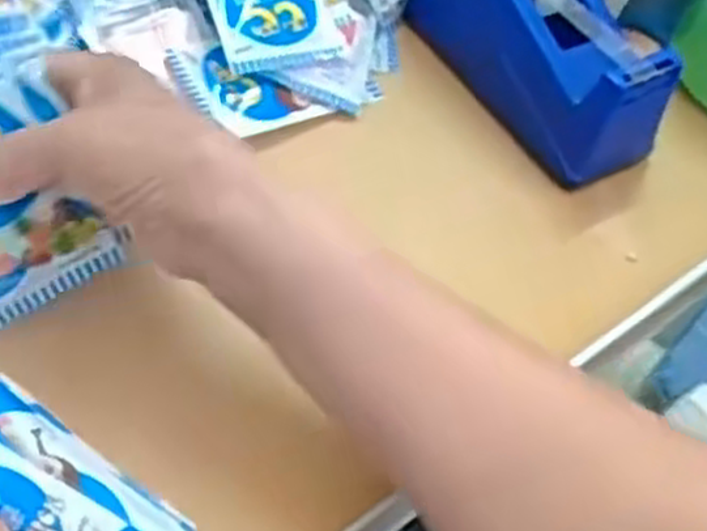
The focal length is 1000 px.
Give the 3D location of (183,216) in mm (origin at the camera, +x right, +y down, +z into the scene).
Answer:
(-62, -18, 359)

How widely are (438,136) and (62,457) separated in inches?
11.36

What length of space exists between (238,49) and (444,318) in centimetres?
21.7

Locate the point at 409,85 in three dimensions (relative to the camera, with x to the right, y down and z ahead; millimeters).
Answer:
(30, -98, 552)

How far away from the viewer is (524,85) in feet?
1.711

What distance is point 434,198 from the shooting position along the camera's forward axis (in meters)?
0.515

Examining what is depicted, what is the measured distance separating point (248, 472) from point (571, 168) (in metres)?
0.220

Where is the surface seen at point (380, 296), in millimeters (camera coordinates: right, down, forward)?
(9, 11, 356)

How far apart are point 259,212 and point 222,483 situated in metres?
0.154

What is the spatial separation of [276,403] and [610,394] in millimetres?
156

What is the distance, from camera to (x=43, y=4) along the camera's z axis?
502 mm

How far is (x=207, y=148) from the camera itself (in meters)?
0.356

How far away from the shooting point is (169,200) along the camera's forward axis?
1.174ft

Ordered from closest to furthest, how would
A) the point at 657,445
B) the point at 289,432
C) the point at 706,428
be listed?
the point at 657,445 → the point at 289,432 → the point at 706,428

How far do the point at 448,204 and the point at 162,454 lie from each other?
0.189 meters

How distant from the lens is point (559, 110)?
50.9 centimetres

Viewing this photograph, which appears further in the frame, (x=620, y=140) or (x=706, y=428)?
(x=706, y=428)

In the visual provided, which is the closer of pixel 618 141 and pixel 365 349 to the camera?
pixel 365 349

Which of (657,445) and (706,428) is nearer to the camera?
(657,445)

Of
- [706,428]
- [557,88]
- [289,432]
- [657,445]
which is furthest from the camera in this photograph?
[706,428]

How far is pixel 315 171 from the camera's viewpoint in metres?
0.506

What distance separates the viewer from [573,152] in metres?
0.509

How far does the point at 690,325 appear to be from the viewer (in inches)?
40.54
